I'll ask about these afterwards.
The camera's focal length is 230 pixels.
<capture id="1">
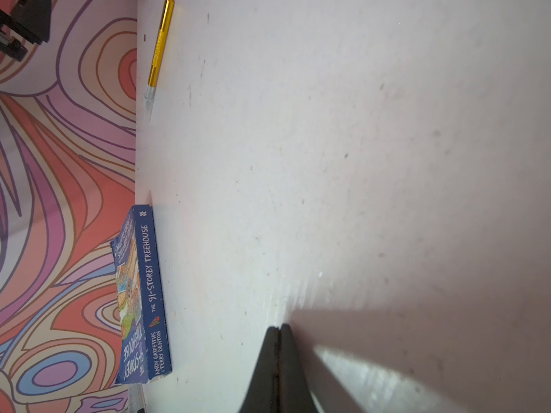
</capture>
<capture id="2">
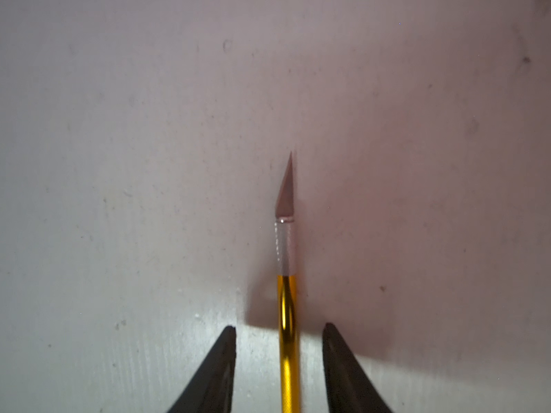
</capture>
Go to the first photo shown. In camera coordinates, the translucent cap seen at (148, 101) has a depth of 33 cm.
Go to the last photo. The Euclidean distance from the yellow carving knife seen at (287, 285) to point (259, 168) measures 5 cm.
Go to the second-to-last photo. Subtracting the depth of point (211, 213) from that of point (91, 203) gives 33 cm.
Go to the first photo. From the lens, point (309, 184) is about 8 cm away.
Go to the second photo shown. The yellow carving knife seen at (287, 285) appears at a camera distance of 10 cm.
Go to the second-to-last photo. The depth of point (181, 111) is 21 cm.
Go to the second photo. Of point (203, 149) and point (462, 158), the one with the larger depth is point (203, 149).
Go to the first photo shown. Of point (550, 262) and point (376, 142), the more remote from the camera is point (376, 142).
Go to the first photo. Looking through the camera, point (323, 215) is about 8 cm away.
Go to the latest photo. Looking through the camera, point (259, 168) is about 9 cm away.
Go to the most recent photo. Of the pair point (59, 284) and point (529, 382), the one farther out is point (59, 284).
